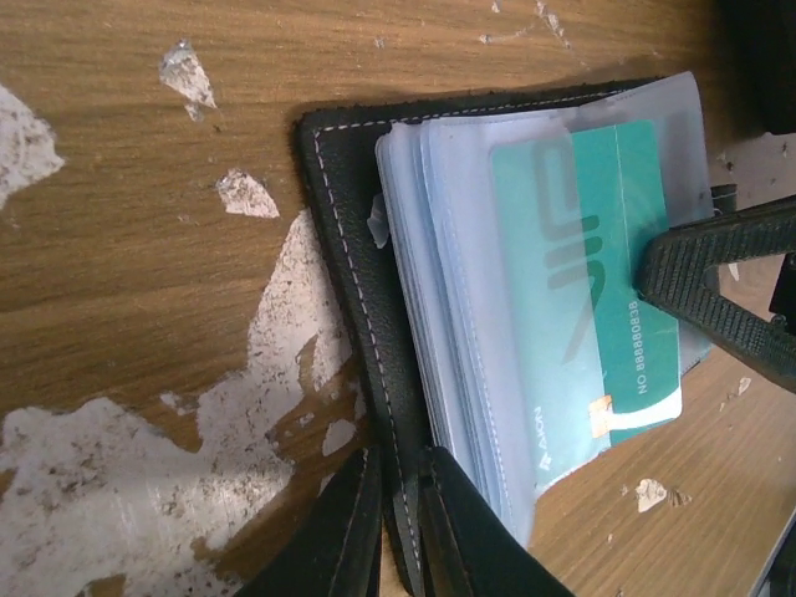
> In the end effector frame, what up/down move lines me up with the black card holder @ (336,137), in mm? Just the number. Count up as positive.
61
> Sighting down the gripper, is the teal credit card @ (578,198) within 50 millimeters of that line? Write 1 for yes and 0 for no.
0
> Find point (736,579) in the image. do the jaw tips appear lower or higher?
higher
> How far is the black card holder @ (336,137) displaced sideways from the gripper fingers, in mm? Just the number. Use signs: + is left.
11
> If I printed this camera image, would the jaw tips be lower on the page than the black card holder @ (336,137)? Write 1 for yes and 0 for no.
1
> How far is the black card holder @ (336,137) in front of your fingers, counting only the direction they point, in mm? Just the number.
18
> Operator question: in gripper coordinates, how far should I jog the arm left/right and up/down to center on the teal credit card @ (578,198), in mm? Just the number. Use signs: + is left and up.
-44, 44
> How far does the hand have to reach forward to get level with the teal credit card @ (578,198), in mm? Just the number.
49
